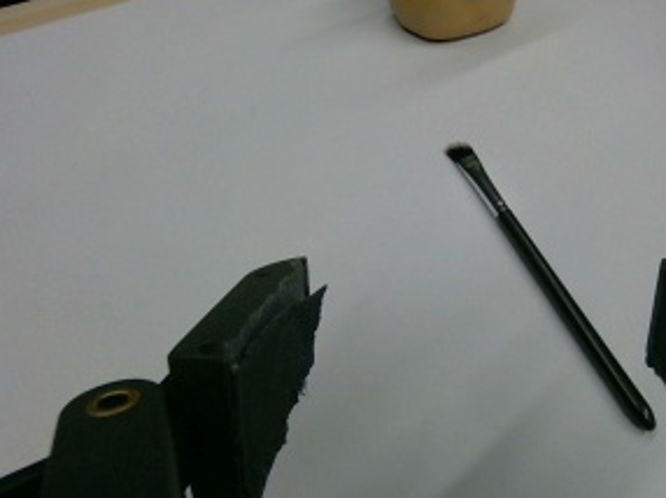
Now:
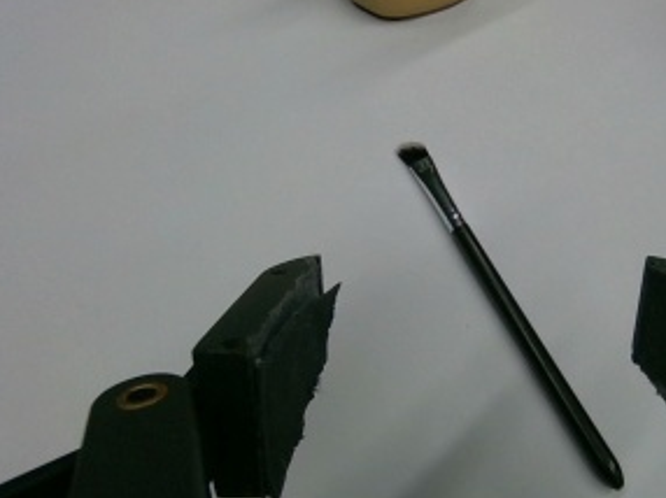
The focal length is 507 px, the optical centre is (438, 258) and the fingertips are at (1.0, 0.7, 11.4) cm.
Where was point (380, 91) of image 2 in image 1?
[427, 101]
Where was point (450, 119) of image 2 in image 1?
[492, 125]
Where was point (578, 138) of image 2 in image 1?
[609, 143]
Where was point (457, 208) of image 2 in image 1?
[501, 197]
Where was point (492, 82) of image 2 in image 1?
[529, 94]
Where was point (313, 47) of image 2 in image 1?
[366, 64]
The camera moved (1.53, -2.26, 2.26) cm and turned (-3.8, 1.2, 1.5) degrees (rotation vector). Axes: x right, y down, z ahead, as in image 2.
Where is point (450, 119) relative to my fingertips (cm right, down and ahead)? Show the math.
Match in image 1: (492, 125)
Lens distortion: small
Without the rotation = (492, 125) rotated by (3.8, -1.2, -1.5) degrees = (478, 87)
Disparity in y = 87 − 119 = -32 px
Pixels from centre = 87 − 258 = -171 px
Depth = (focal length × move down − pixels from centre × move ahead) ÷ disparity = (507 × (-2.26) − (-171) × 2.26) ÷ (-32) = (-1145.82 − (-386.46)) ÷ (-32) = -759.36 ÷ (-32) = 23.7 cm
Right of the camera = (x − centre x) × depth ÷ focal length = (450 − 438) × 23.7 ÷ 507 = 0.6 cm
Down from the camera = (y − centre y) × depth ÷ focal length = (119 − 258) × 23.7 ÷ 507 = -6.5 cm
Offset = (right, down, depth) − fingertips = (0.6, -6.5, 23.7) − (1.0, 0.7, 11.4) = (-0.4, -7.2, 12.3) cm
Would closing now pinch that exact spot? no
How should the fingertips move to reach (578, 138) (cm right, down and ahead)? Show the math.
Match in image 1: (609, 143)
Lens distortion: small
Without the rotation = (609, 143) rotated by (3.8, -1.2, -1.5) degrees = (597, 104)
Disparity in y = 104 − 138 = -34 px
Pixels from centre = 104 − 258 = -154 px
Depth = (focal length × move down − pixels from centre × move ahead) ÷ disparity = (507 × (-2.26) − (-154) × 2.26) ÷ (-34) = (-1145.82 − (-348.04)) ÷ (-34) = -797.78 ÷ (-34) = 23.5 cm
Right of the camera = (x − centre x) × depth ÷ focal length = (578 − 438) × 23.5 ÷ 507 = 6.5 cm
Down from the camera = (y − centre y) × depth ÷ focal length = (138 − 258) × 23.5 ÷ 507 = -5.6 cm
Offset = (right, down, depth) − fingertips = (6.5, -5.6, 23.5) − (1.0, 0.7, 11.4) = (5.5, -6.3, 12.1) cm
Would closing now pinch that exact spot? no
